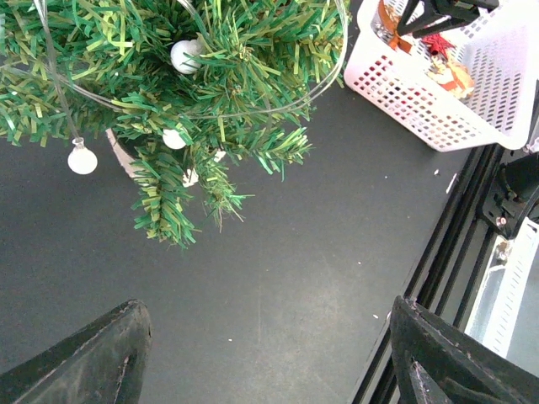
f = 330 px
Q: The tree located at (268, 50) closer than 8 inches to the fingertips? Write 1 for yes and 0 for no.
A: 1
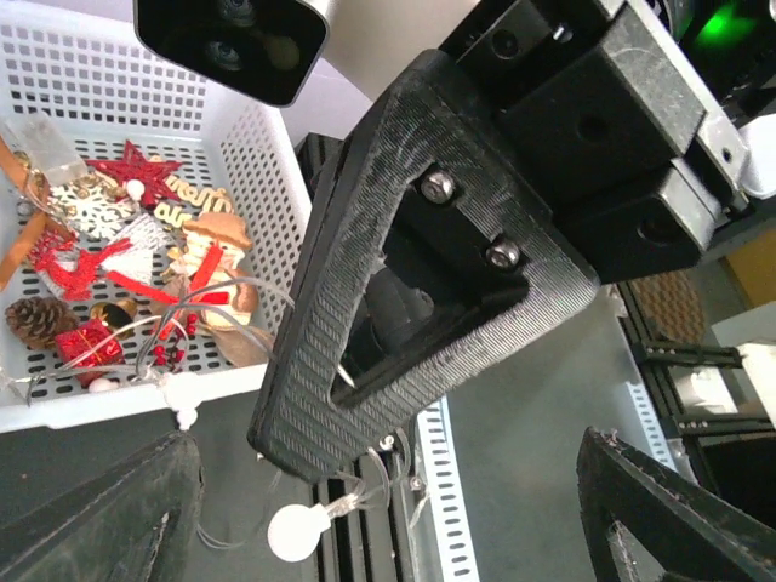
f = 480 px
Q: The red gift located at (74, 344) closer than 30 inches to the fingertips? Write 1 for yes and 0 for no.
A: 1
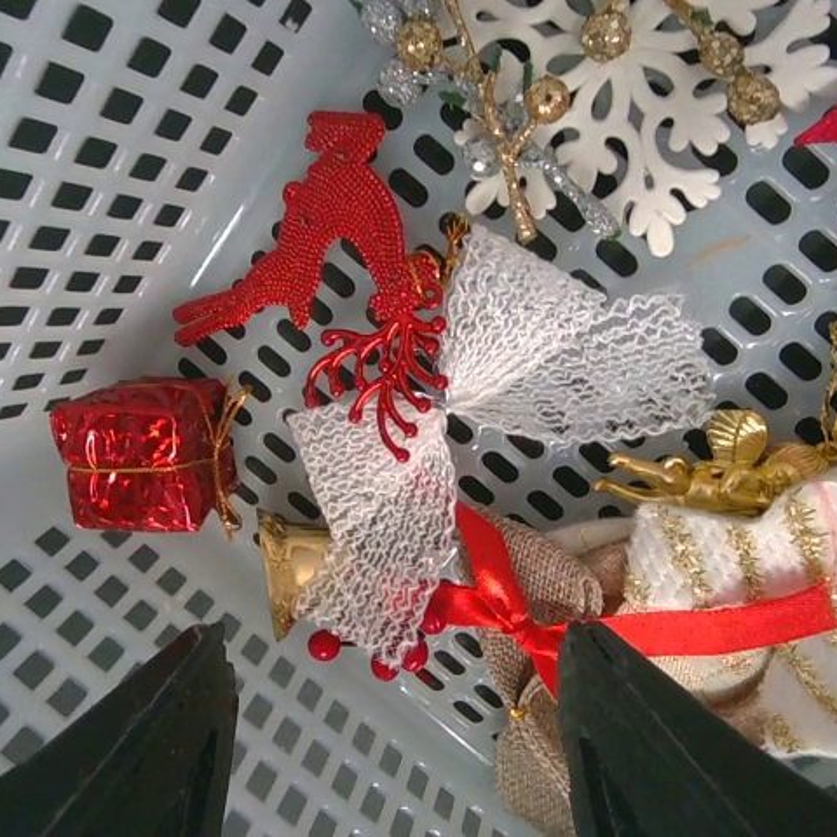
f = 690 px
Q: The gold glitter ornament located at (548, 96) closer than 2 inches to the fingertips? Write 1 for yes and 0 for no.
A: 0
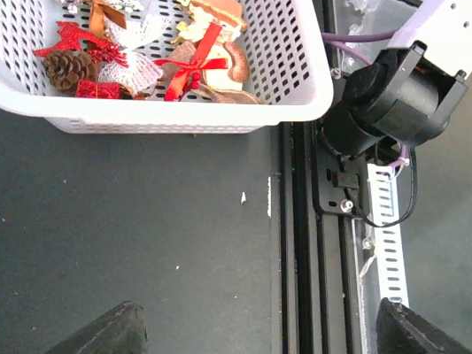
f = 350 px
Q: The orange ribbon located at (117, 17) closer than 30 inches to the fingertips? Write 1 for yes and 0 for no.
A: 1
